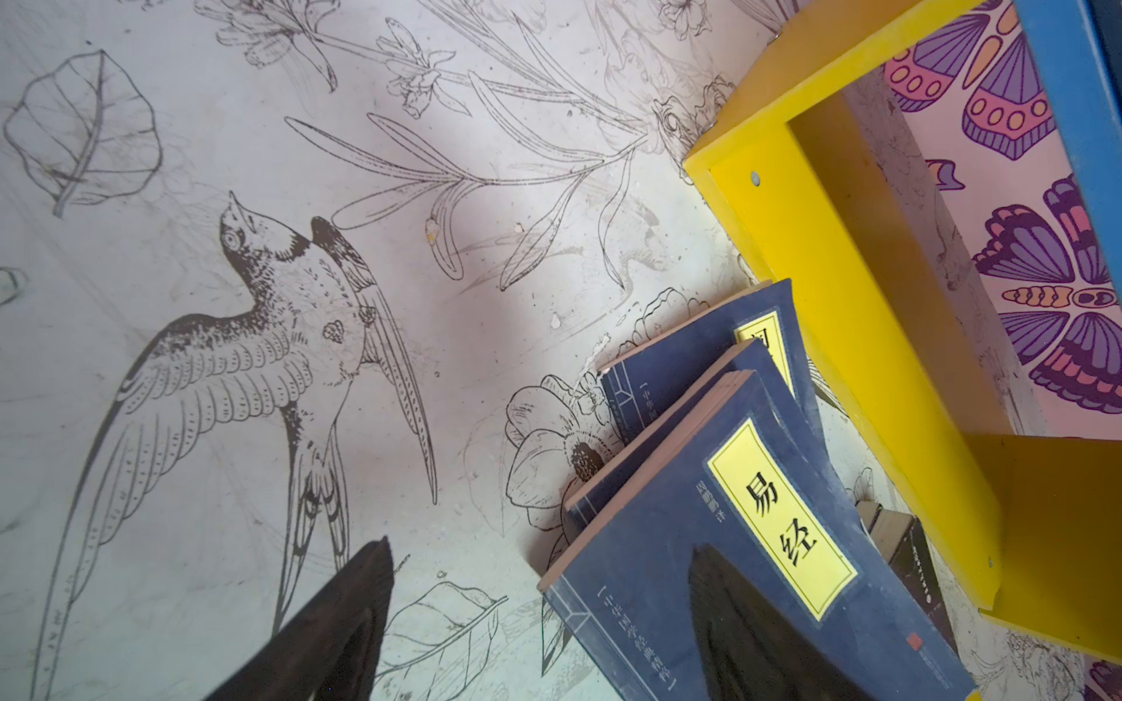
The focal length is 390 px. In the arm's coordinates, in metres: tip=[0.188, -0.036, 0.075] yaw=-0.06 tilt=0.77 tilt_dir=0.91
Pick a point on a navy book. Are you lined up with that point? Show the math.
Navy book: at (726, 492)
Where the gripper would land, going straight down: (447, 504)
Error right in the picture ≈ 0.119 m
Error up in the picture ≈ -0.001 m
Picture right, in the arm's axes = (cos(yaw), sin(yaw)) = (cos(-0.06), sin(-0.06)) = (0.998, -0.060)
Picture up, in the arm's axes = (-sin(yaw), cos(yaw)) = (0.060, 0.998)
Move = error right × picture right + error up × picture up = 0.119 × (0.998, -0.060) + (-0.001) × (0.060, 0.998) = (0.119, -0.008) m
Target = tip + move = (0.188, -0.036) + (0.119, -0.008) = (0.307, -0.044) m
Length of the move = √(0.119² + (-0.008)²) = 0.119 m
Lined up (within 0.02 m)? 0.119 ≥ 0.02, so no
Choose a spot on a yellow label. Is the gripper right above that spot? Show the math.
Yellow label: at (796, 541)
Where the gripper would land, going straight down: (447, 504)
Error right in the picture ≈ 0.157 m
Error up in the picture ≈ -0.025 m
Picture right, in the arm's axes = (cos(yaw), sin(yaw)) = (cos(-0.06), sin(-0.06)) = (0.998, -0.060)
Picture up, in the arm's axes = (-sin(yaw), cos(yaw)) = (0.060, 0.998)
Move = error right × picture right + error up × picture up = 0.157 × (0.998, -0.060) + (-0.025) × (0.060, 0.998) = (0.155, -0.034) m
Target = tip + move = (0.188, -0.036) + (0.155, -0.034) = (0.343, -0.070) m
Length of the move = √(0.155² + (-0.034)²) = 0.159 m
Lined up (within 0.02 m)? 0.159 ≥ 0.02, so no
